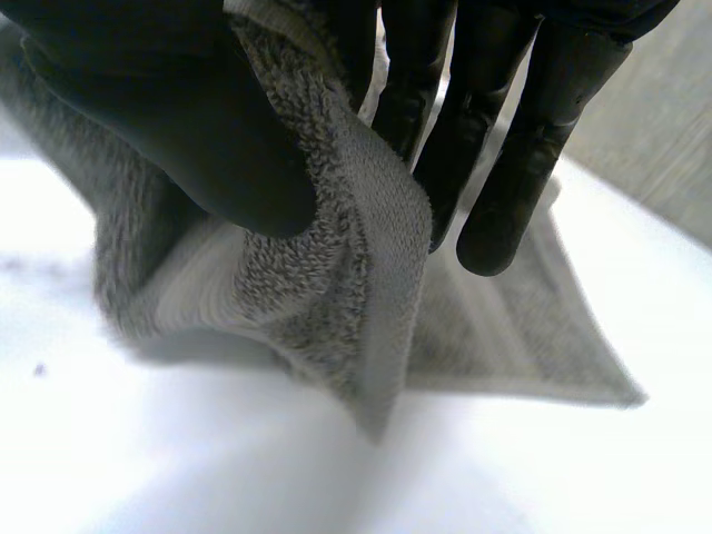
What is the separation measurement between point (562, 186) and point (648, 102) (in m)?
0.16

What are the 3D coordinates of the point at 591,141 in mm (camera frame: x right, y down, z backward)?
(337, -171, -612)

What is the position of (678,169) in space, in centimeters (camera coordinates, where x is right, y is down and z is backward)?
(40.6, -11.7, -54.0)

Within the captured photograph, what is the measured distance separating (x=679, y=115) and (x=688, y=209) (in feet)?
0.38

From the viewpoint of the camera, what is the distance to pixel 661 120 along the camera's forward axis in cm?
54.4

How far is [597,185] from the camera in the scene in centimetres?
58.7

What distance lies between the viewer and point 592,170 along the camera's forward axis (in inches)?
24.24

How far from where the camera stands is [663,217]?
1.838ft

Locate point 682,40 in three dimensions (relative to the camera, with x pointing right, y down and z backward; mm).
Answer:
(391, -264, -514)

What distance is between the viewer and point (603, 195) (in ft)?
1.85

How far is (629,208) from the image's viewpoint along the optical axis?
56.0cm

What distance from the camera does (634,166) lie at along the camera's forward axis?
22.70 inches

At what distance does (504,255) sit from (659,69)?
591mm

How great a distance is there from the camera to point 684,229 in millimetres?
545

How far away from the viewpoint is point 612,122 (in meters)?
0.59
